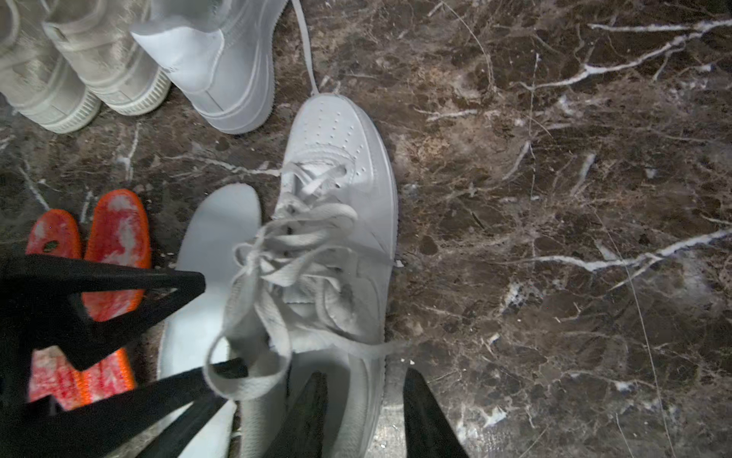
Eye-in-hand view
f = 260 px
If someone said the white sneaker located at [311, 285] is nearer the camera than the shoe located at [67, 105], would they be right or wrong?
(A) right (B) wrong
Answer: (A) right
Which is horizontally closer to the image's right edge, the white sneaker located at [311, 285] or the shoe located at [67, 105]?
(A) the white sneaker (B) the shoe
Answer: (A) the white sneaker
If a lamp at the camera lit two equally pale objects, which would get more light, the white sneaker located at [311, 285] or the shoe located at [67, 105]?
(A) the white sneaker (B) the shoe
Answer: (A) the white sneaker
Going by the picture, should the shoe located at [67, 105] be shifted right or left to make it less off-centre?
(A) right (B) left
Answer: (A) right
